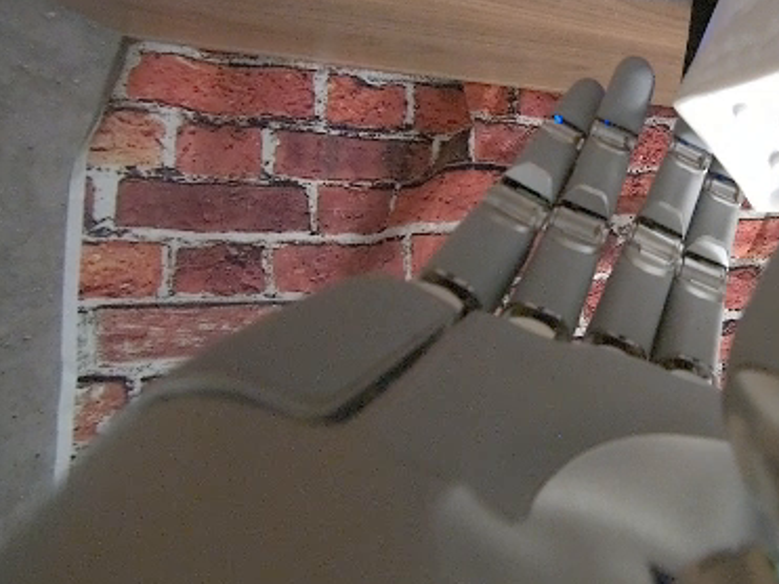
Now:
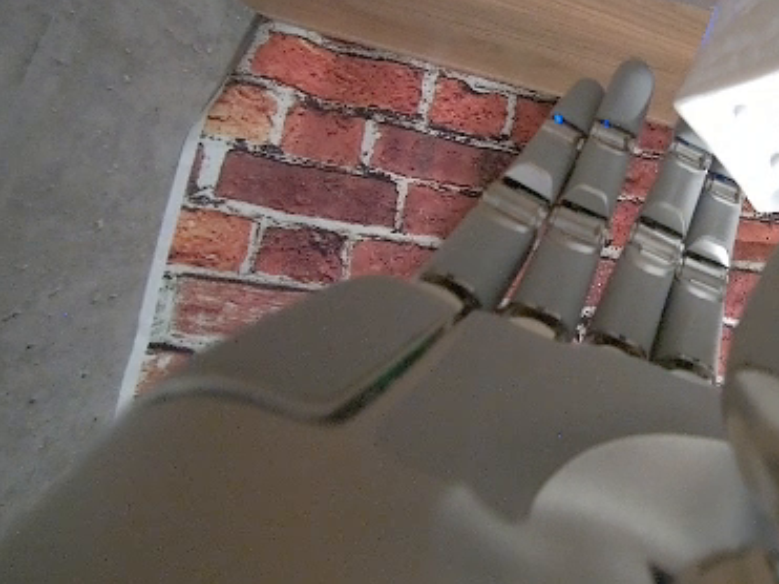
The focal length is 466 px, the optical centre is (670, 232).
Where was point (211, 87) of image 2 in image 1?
[87, 118]
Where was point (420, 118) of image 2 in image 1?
[318, 120]
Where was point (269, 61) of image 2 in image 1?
[146, 84]
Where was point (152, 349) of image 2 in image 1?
[82, 383]
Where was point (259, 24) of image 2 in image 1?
[127, 46]
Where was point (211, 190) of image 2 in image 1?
[110, 221]
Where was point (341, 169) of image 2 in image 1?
[244, 181]
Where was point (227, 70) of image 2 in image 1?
[102, 98]
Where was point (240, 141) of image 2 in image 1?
[131, 169]
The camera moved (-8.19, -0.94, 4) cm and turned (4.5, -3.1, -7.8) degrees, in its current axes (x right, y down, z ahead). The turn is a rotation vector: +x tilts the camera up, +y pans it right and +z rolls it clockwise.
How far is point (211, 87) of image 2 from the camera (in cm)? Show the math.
Same point in image 1: (87, 118)
Lens distortion: small, but non-square pixels can throw off triangulation
Estimated depth ≈ 49.9 cm
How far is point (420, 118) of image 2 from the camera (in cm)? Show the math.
Same point in image 1: (318, 120)
Lens distortion: small, but non-square pixels can throw off triangulation
Estimated depth ≈ 58.6 cm
